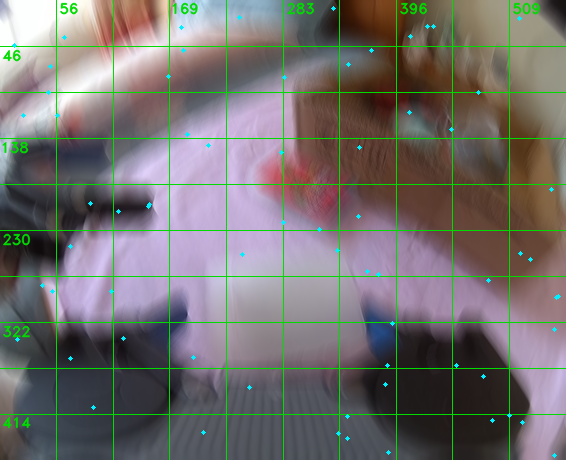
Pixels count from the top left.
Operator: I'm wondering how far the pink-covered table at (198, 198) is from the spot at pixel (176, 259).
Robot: 6.7 cm
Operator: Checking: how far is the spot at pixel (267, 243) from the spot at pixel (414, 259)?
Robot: 11.9 cm
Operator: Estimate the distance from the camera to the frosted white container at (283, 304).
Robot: 11.5 cm
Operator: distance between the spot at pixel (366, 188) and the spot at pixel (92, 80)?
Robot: 76.2 cm
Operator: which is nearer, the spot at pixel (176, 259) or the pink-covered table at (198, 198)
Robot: the spot at pixel (176, 259)
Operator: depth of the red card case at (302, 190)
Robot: 22.2 cm
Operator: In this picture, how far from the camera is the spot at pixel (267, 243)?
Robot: 20.7 cm
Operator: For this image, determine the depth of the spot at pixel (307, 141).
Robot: 22.9 cm
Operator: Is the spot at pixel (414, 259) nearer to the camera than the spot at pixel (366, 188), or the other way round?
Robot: the spot at pixel (414, 259)
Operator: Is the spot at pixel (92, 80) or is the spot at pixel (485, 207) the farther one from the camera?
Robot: the spot at pixel (92, 80)
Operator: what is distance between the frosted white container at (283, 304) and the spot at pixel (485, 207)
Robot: 15.2 cm
